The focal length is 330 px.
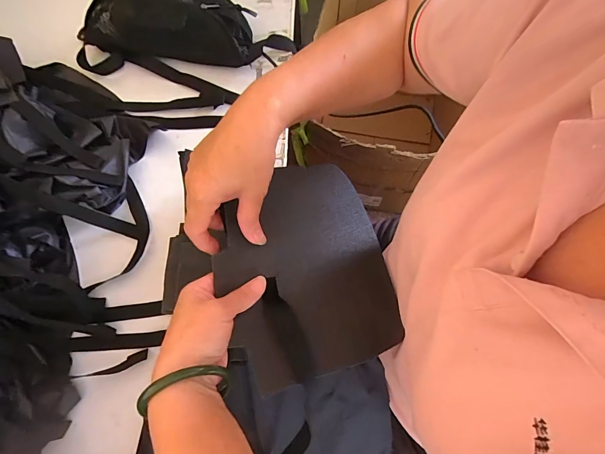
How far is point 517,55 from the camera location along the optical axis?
0.695 feet

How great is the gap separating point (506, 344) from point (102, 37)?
2.347 ft

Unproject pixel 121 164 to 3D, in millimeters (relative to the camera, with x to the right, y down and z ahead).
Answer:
(-276, -96, 505)

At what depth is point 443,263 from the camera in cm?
26.6

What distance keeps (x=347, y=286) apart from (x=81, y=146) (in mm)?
453

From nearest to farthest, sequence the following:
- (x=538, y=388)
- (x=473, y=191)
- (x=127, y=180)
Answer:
(x=538, y=388)
(x=473, y=191)
(x=127, y=180)

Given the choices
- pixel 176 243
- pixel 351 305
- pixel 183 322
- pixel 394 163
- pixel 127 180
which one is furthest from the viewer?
pixel 394 163

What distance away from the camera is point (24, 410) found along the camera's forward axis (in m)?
0.392

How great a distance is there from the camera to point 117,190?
0.485 m

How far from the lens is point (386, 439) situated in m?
0.452

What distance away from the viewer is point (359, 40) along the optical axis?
31.1cm

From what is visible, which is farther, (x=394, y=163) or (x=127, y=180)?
(x=394, y=163)

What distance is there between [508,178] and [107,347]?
1.663 feet

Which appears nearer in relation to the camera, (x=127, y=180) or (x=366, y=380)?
(x=366, y=380)

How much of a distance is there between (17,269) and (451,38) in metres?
0.547

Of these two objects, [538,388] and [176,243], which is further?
[176,243]

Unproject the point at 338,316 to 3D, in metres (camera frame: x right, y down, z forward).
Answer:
(0.040, 0.098, 0.365)

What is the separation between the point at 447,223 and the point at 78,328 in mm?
472

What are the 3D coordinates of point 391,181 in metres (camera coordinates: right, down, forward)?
(0.254, -0.131, 0.942)

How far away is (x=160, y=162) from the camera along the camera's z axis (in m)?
0.532

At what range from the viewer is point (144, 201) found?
518mm

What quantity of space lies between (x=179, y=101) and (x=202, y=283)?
1.221ft

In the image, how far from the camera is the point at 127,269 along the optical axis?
483mm
